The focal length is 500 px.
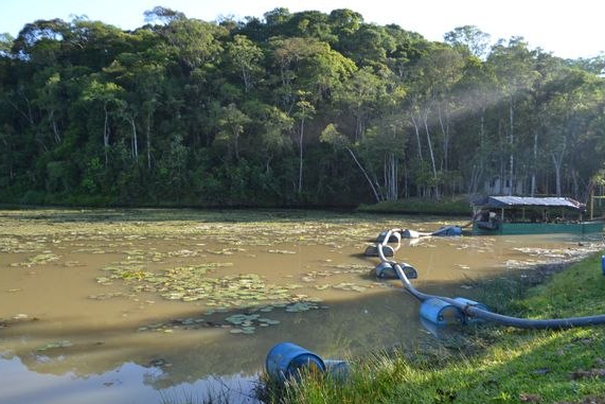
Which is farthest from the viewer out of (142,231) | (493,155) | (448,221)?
(493,155)

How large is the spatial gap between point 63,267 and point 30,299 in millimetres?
3158

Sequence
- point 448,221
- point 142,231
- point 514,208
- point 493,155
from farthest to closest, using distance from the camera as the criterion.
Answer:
point 493,155 > point 448,221 > point 514,208 > point 142,231

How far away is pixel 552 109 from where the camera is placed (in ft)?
109

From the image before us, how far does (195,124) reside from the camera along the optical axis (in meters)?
44.9

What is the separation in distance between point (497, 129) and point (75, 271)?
3157 centimetres

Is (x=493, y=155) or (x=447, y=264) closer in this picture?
(x=447, y=264)

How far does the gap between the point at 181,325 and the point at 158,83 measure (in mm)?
38071

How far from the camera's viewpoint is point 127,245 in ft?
54.0

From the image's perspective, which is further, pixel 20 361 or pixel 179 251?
pixel 179 251

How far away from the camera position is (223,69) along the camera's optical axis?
44.8m

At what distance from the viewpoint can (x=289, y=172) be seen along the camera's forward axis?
42.3 metres

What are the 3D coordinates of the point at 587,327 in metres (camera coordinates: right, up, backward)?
(3.17, -1.39, -5.68)

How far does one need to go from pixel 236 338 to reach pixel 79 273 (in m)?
6.34

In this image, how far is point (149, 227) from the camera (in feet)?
73.4

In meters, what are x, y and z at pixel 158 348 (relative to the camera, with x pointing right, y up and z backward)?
(-1.94, -1.96, -6.72)

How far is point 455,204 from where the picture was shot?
3455 centimetres

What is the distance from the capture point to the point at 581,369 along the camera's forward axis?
4207mm

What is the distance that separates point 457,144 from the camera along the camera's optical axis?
1516 inches

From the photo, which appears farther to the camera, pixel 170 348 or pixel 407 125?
pixel 407 125

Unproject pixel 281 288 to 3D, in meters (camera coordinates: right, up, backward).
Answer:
(-0.44, -1.81, -10.46)

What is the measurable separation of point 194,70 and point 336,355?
4030cm

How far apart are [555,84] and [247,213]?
71.2ft
